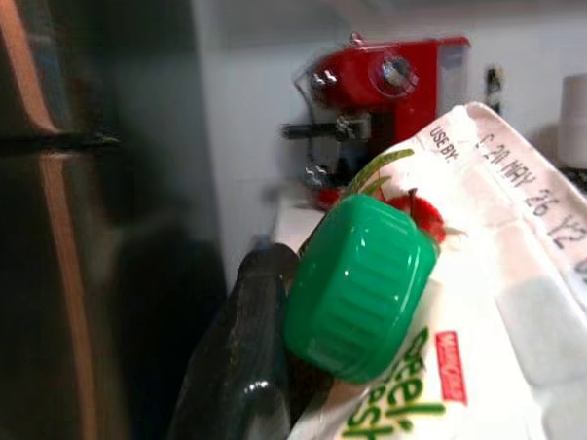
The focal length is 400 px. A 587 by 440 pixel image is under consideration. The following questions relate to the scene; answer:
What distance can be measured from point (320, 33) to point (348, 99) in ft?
0.892

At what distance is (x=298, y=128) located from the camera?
72.9cm

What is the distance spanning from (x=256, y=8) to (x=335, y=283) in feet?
2.894

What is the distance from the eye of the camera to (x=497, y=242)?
0.067m

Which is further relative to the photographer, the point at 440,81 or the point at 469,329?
the point at 440,81

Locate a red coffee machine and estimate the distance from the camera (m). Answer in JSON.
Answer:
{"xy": [386, 81], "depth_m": 0.618}

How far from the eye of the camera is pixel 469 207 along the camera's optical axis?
2.84 inches

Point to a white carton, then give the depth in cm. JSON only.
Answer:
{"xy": [485, 276], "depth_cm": 6.5}

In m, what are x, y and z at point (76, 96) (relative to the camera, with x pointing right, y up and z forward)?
(-0.166, 0.094, 0.300)

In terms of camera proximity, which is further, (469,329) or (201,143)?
(201,143)

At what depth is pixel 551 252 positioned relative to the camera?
63mm

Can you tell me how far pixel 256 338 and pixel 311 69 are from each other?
2.323 ft

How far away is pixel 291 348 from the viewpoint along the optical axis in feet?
0.209

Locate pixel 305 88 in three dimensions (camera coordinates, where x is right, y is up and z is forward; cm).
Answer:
(2.2, 25.3, 75.7)

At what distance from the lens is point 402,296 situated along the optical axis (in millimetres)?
62

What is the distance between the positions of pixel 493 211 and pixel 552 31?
1.012 meters

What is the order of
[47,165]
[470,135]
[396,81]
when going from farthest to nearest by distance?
1. [396,81]
2. [47,165]
3. [470,135]

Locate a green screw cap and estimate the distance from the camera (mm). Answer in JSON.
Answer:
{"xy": [358, 273], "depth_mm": 61}

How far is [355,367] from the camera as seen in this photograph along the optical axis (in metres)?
0.062

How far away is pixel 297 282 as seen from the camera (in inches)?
2.75
